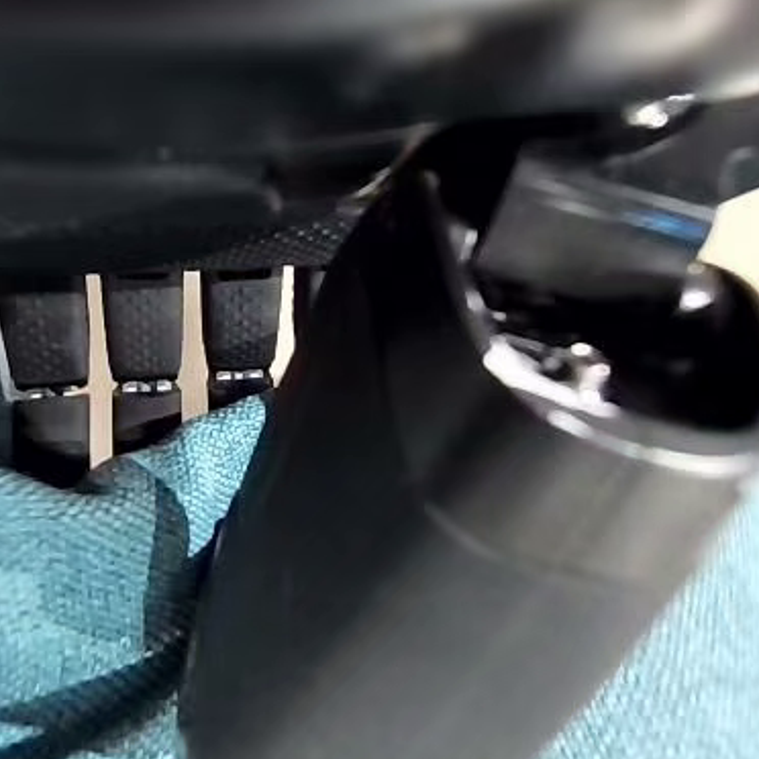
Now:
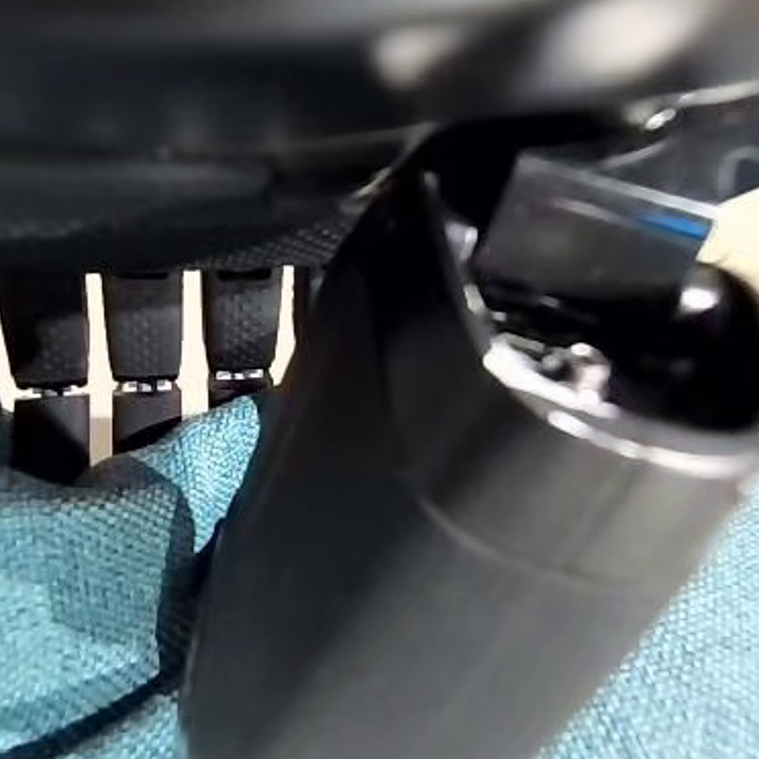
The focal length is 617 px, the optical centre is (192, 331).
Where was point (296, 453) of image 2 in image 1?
on the gripper
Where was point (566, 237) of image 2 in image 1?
on the gripper
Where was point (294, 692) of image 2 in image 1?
on the gripper
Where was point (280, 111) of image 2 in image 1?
on the gripper
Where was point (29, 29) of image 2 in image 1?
on the gripper
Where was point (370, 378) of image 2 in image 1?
on the gripper
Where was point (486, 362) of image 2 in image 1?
on the gripper
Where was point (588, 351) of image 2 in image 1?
on the gripper
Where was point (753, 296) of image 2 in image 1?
on the gripper
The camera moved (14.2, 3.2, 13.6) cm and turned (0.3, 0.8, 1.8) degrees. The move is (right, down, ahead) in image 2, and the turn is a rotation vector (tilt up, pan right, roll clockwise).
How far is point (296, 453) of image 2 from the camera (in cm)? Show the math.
In image 1: it moves with the camera, so can't triangulate
Depth by eye ≈ 6.8 cm
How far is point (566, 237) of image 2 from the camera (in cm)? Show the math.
In image 1: it moves with the camera, so can't triangulate
Depth by eye ≈ 5.6 cm
